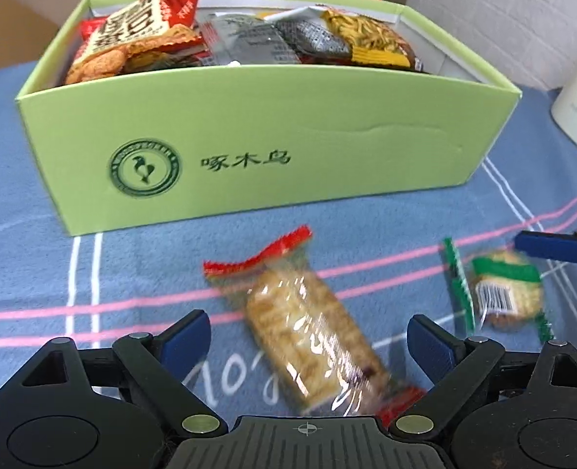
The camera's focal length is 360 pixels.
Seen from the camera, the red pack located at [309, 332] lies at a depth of 14 centimeters.
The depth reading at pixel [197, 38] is 15 centimeters.
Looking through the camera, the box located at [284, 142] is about 18 centimeters away.
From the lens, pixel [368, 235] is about 22 centimeters away.
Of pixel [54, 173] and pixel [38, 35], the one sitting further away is pixel [38, 35].
